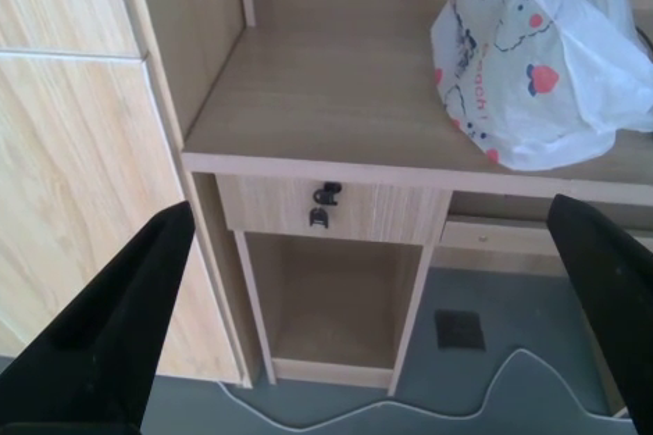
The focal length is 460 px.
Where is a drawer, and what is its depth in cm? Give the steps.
Position in the image: (384, 213)
Edges: (222, 201), (445, 218)
Size in pixels = sqrt((445 - 222)^2 + (218 - 201)^2) = 224 px
Actual size ≈ 28.4 cm
Depth = focal length * actual size / size in pixels = 460 * 28.4 / 224 = 58.3 cm
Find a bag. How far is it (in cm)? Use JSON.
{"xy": [550, 79], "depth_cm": 41.0}
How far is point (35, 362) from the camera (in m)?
0.078
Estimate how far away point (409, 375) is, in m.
1.036
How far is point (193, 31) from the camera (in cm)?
53.0
